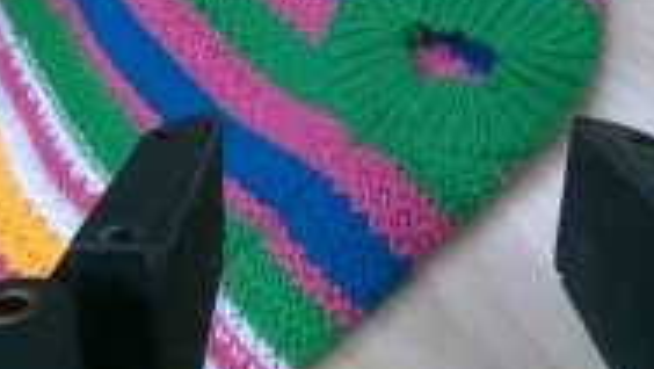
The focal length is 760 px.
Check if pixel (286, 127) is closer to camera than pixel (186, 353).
nope
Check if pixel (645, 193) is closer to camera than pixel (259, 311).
yep
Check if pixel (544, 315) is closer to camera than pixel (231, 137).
yep
